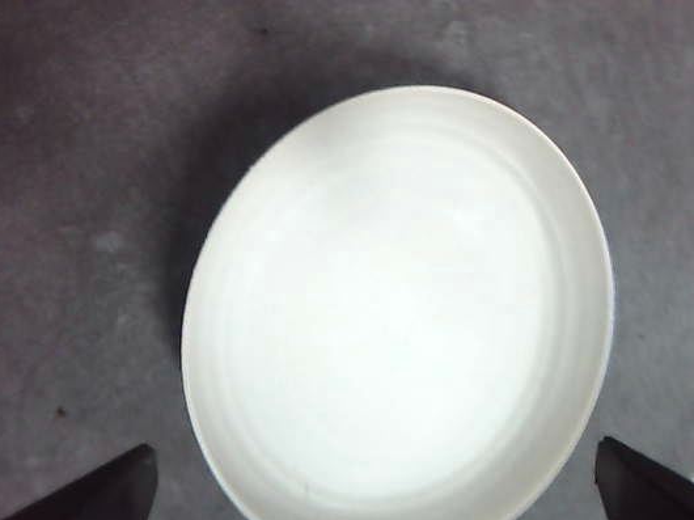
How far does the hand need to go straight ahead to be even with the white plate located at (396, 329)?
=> Looks like 14.7 cm.
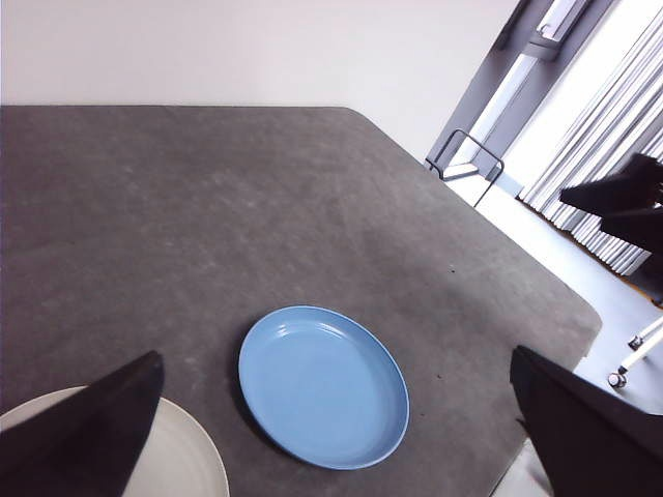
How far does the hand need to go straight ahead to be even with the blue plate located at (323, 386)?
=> Looks like 33.4 cm.
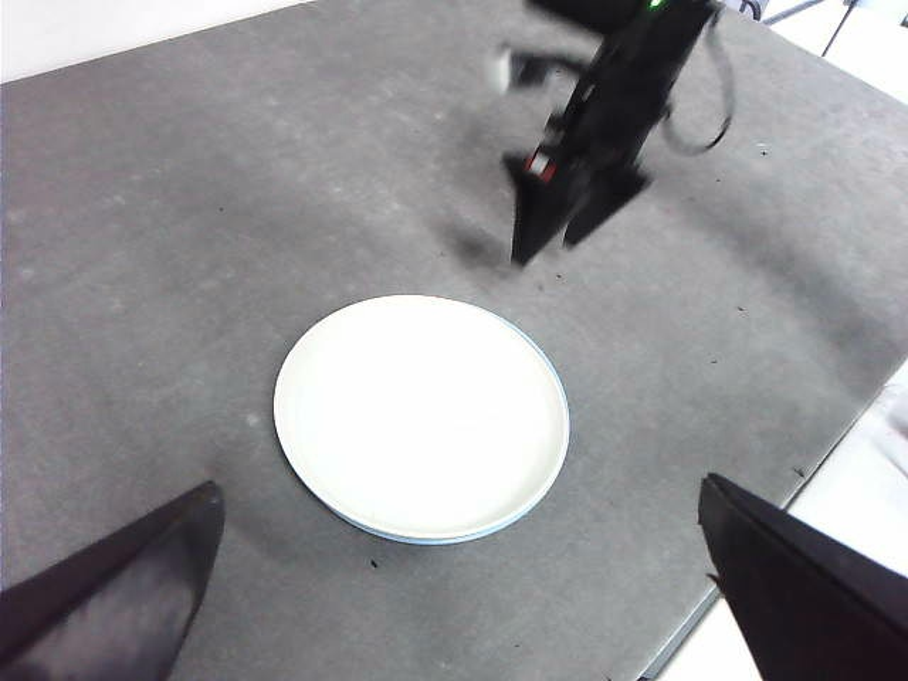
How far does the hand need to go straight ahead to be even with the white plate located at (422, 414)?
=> Looks like 32.3 cm.
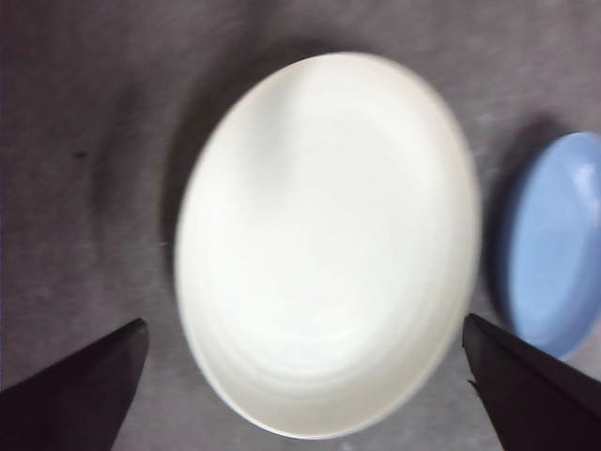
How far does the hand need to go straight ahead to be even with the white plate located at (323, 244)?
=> Looks like 12.0 cm.
